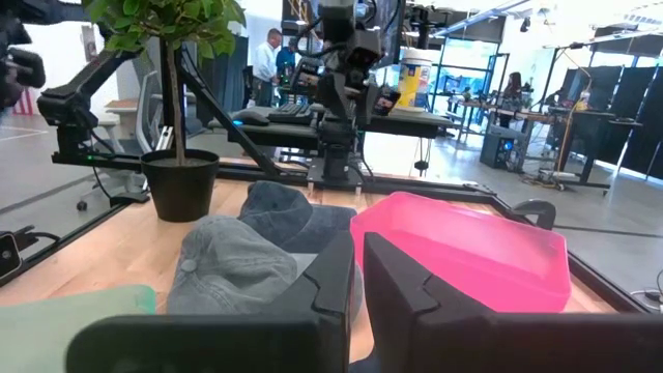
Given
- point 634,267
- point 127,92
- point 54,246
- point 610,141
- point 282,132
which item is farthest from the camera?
point 610,141

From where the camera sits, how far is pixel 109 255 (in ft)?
1.43

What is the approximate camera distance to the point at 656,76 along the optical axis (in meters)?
3.81

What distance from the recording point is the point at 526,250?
47.3 cm

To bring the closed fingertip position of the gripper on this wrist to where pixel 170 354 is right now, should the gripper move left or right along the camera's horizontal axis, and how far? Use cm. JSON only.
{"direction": "left", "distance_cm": 2.7}

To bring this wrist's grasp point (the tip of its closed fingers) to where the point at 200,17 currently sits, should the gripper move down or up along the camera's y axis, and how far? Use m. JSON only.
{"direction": "up", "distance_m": 0.265}

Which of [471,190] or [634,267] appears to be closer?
[471,190]

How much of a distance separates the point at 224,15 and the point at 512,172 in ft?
15.39

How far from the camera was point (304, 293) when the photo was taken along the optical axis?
65 millimetres

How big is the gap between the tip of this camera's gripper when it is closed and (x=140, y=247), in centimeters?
45.0

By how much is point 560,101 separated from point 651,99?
3.423ft

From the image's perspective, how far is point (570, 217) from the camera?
3.02m

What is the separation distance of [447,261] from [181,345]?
40.1 centimetres

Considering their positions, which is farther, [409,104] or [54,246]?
[409,104]

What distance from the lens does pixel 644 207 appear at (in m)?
3.49

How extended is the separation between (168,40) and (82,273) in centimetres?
33.7

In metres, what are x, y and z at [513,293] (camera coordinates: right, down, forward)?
(0.199, 0.114, 0.360)

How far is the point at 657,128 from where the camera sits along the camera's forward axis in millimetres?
3867

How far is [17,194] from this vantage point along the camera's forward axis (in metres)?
2.42

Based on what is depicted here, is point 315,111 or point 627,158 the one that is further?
point 627,158

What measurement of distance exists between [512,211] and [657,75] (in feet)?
15.72

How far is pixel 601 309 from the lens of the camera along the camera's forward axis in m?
0.42

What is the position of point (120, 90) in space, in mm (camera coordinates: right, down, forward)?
(-2170, -1013, 3449)

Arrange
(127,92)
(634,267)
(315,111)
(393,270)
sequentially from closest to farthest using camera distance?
(393,270), (315,111), (634,267), (127,92)

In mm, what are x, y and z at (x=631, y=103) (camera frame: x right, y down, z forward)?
(3573, -1007, 3924)

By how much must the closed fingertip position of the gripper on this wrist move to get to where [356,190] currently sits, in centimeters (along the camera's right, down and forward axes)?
(5.0, -1.4, 64.3)

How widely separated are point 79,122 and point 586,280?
0.99 m
